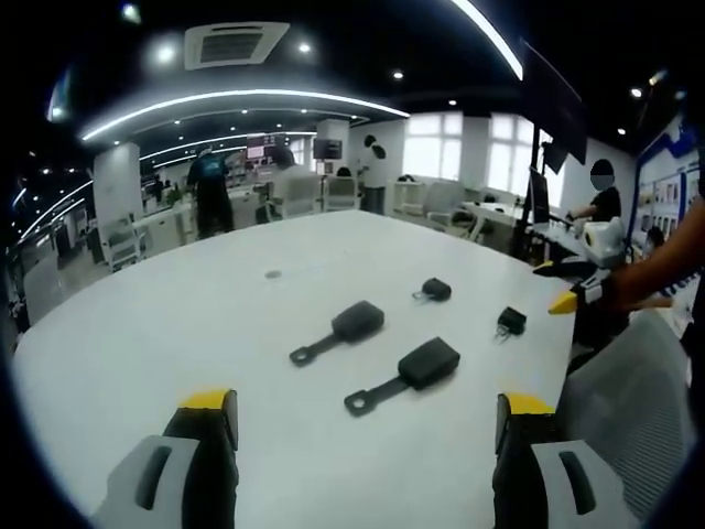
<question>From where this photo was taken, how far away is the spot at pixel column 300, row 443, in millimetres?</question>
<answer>roughly 194 mm</answer>
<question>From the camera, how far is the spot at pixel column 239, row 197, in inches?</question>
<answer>roughly 104.9 in</answer>
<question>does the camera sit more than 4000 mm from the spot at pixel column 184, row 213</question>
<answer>no</answer>
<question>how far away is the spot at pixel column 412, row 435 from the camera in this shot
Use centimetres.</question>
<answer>roughly 20.5 cm</answer>
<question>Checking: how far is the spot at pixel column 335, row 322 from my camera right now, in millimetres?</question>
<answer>roughly 349 mm</answer>
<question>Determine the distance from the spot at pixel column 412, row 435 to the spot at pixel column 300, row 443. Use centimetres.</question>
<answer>roughly 11.7 cm</answer>
